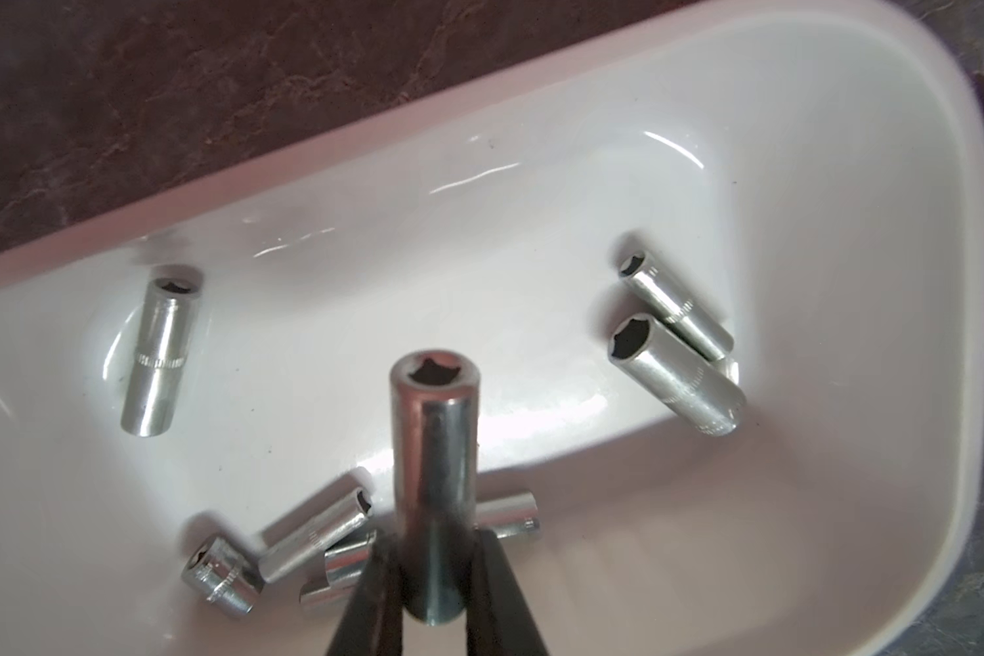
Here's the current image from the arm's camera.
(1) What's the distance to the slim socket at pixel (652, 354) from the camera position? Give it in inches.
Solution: 5.6
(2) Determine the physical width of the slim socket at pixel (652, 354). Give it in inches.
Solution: 0.7
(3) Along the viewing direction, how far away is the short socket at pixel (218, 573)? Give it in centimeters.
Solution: 16.5
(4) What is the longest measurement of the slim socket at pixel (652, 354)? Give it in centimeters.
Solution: 4.9
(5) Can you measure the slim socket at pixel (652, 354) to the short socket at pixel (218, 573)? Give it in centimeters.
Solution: 17.2
